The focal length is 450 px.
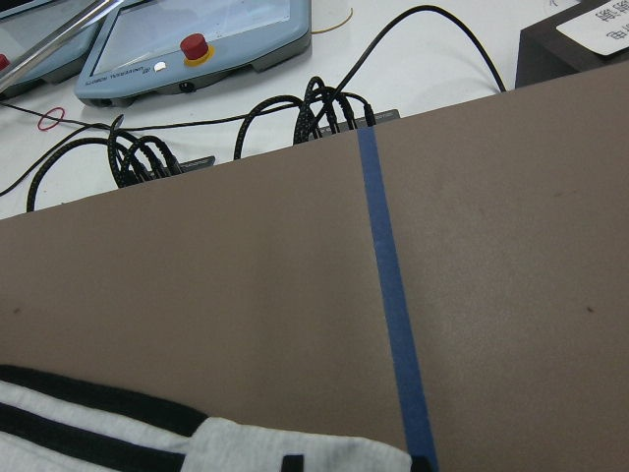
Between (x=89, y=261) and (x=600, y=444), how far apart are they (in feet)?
0.879

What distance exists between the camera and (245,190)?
272 mm

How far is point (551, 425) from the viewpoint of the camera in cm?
16.3

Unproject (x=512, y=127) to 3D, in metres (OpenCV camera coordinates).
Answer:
(0.106, -0.058, 0.245)

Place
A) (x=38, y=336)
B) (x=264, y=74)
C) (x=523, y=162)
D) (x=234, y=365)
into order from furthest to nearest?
(x=264, y=74), (x=38, y=336), (x=523, y=162), (x=234, y=365)

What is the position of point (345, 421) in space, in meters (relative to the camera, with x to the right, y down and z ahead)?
(0.012, 0.075, 0.183)

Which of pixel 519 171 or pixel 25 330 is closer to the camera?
pixel 519 171

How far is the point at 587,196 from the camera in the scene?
0.691 ft

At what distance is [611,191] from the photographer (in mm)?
209

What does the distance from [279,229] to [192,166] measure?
0.703 feet

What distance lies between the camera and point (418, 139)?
0.258 m

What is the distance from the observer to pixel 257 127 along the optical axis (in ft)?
1.538

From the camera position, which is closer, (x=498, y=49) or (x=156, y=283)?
(x=156, y=283)

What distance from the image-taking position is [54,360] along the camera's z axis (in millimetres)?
238

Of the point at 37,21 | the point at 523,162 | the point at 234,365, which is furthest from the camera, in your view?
the point at 37,21

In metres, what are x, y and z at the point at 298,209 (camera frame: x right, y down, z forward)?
(-0.010, -0.014, 0.252)

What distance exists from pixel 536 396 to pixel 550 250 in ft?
0.215

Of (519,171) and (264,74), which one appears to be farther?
(264,74)

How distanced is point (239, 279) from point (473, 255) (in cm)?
11.6

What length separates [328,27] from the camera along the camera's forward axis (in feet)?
1.768

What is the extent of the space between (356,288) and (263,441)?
0.254ft

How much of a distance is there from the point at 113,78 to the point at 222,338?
44.3cm

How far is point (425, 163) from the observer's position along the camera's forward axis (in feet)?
0.810
